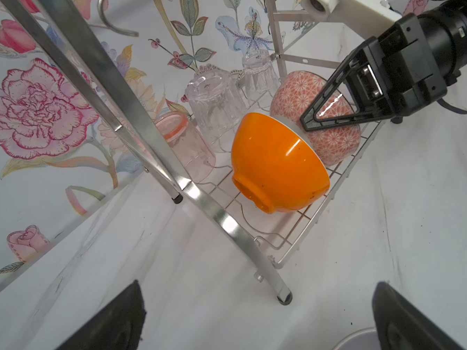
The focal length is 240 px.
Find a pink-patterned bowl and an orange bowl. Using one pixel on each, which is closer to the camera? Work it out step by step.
Pink-patterned bowl: pixel (335, 142), depth ≈ 23.7 cm
Orange bowl: pixel (281, 177), depth ≈ 21.2 cm
Comparison: 21.2 < 23.7
Closer to the camera: orange bowl
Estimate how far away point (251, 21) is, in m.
0.61
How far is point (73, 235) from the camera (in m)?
0.40
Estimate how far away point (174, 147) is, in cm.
29.6
